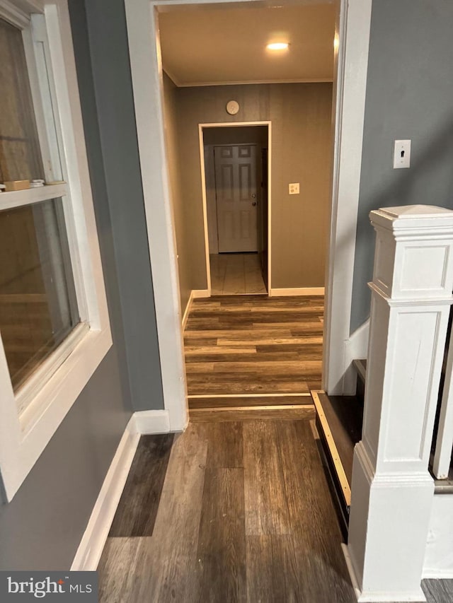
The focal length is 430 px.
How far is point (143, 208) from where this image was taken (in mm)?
2127

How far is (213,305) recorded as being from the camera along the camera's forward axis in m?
4.85

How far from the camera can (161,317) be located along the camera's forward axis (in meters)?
2.29

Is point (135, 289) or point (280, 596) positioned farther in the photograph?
point (135, 289)

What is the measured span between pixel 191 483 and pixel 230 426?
496 mm

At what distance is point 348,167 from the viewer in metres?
2.04

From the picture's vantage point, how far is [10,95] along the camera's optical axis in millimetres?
1386

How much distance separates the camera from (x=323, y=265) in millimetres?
5004

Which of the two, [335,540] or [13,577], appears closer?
[13,577]

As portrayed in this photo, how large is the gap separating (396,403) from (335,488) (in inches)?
33.1

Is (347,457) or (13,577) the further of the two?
(347,457)

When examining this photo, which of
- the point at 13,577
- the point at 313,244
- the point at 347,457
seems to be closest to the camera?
the point at 13,577

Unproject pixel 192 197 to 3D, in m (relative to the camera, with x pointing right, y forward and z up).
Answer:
(-0.38, 4.79, 1.16)

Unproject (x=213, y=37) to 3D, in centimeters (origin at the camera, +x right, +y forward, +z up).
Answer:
(-9, 287, 177)

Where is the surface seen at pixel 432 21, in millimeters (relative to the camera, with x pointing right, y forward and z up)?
(909, 1891, 1235)

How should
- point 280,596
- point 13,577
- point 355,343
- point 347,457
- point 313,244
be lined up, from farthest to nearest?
point 313,244 > point 355,343 > point 347,457 > point 280,596 > point 13,577

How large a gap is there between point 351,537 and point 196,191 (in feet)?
12.8

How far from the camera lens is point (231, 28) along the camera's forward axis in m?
2.72

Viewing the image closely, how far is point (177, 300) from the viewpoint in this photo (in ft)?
7.54

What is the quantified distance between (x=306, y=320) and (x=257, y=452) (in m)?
2.12

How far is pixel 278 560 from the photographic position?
165 cm

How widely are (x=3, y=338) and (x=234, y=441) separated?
1.49m

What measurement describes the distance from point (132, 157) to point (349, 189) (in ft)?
3.46
